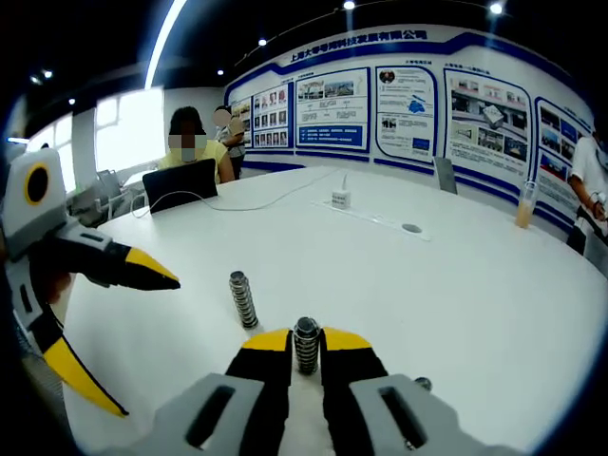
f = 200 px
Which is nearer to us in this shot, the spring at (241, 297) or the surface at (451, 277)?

Going with the spring at (241, 297).

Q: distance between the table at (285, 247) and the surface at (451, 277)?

Best guess: 0.25 metres.

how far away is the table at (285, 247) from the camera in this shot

Roughly 0.30 metres from the viewpoint.

